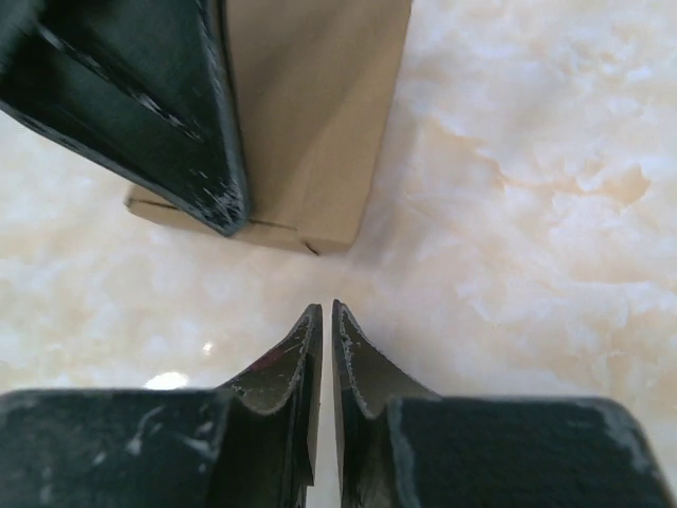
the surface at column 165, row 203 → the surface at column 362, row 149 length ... 8.7 centimeters.
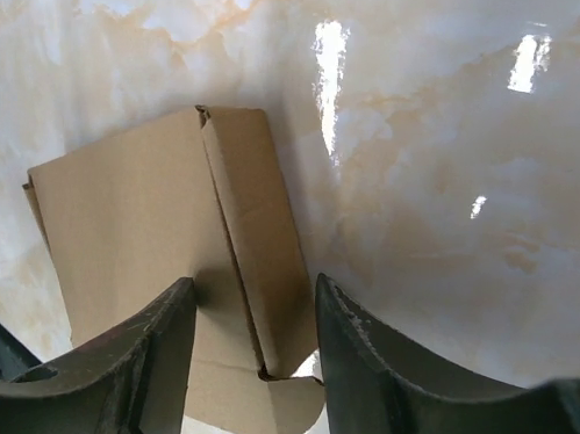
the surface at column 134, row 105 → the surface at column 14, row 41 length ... 10.0 centimeters.
